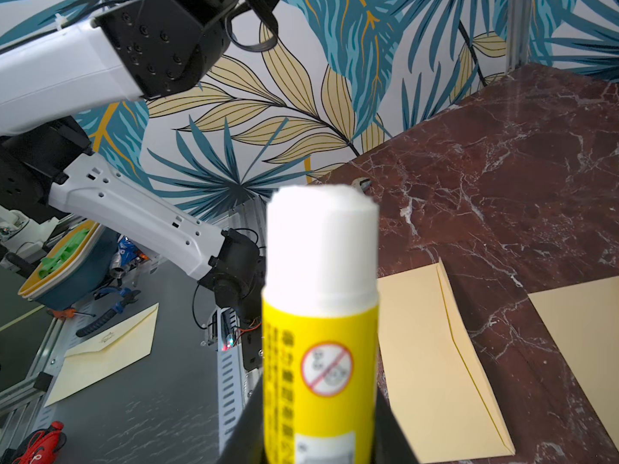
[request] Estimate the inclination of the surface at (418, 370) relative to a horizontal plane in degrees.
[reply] 2°
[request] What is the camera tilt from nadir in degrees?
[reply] 48°
